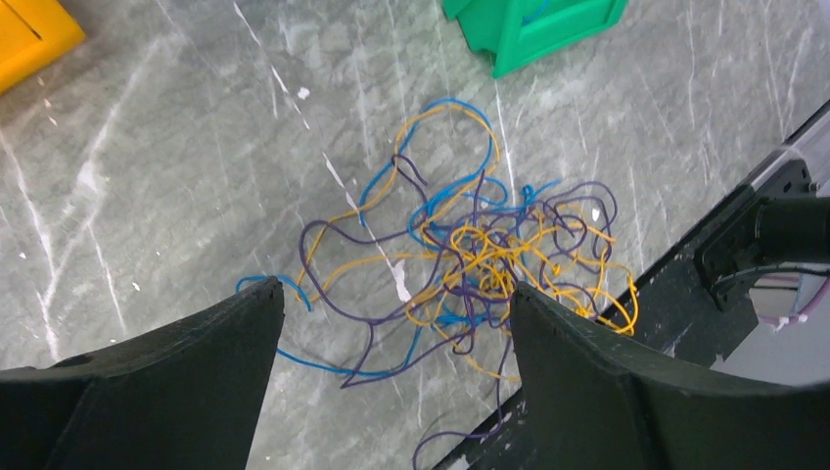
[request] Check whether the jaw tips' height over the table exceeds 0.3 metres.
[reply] No
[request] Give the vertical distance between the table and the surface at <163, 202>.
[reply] 0.00 metres
